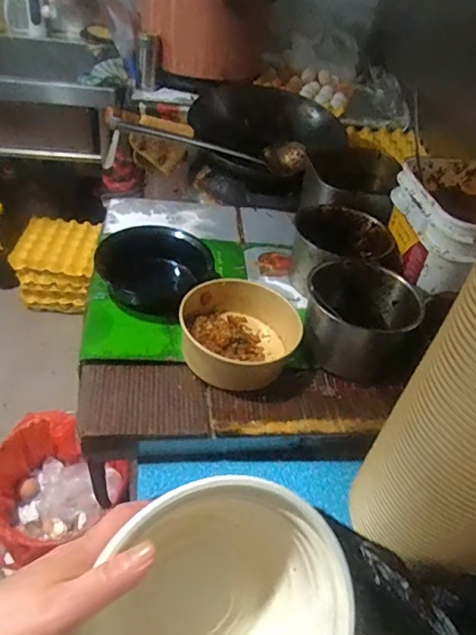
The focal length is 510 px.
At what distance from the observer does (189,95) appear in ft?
5.325

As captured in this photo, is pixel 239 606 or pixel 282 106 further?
pixel 282 106

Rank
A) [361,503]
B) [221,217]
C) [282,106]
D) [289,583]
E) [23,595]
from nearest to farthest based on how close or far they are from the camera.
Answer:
[23,595] < [289,583] < [361,503] < [221,217] < [282,106]

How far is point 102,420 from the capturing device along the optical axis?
60.0 centimetres

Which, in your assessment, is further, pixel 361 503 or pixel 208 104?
pixel 208 104

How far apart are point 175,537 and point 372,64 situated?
1.926 meters

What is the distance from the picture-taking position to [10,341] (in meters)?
1.827

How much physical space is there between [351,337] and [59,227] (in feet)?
4.941

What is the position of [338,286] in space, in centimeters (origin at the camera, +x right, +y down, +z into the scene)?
(15.0, -4.6, 75.5)

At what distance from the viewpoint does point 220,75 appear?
1.756 metres

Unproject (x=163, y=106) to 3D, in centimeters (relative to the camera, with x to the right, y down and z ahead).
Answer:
(-23.3, -65.9, 157.8)

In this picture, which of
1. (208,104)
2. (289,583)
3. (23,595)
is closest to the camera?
(23,595)

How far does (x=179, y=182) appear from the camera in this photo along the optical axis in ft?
4.213

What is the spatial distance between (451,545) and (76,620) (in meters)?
0.369

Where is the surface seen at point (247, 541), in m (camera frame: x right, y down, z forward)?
(0.007, 0.164, 0.370)

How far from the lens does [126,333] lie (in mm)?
700

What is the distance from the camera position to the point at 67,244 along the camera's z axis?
6.036 ft

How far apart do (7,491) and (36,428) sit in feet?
0.612

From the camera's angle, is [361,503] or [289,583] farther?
[361,503]

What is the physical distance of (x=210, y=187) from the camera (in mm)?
1228

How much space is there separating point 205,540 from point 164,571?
34mm

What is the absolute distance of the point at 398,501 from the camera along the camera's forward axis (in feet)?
1.696

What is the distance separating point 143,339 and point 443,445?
0.402m
